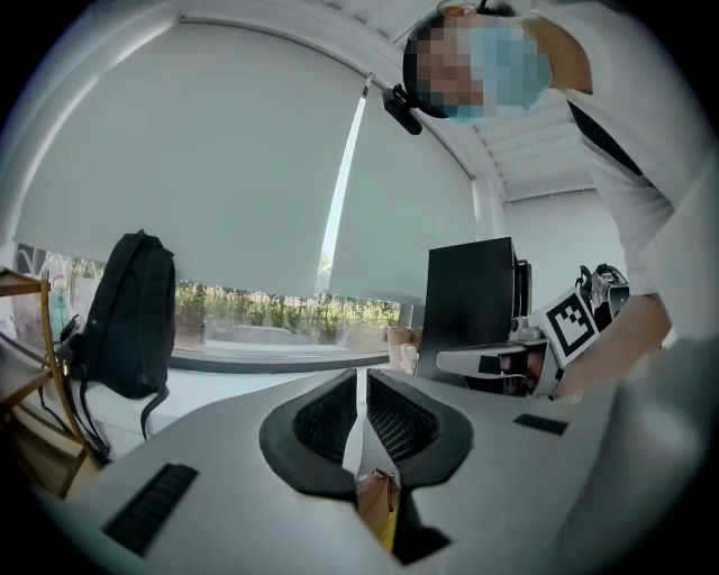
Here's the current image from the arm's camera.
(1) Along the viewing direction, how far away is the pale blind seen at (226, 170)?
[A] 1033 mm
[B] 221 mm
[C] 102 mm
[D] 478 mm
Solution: [D] 478 mm
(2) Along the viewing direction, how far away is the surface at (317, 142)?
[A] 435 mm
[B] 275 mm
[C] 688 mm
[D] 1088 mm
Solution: [C] 688 mm
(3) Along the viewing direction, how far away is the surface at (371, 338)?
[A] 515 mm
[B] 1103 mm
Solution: [B] 1103 mm
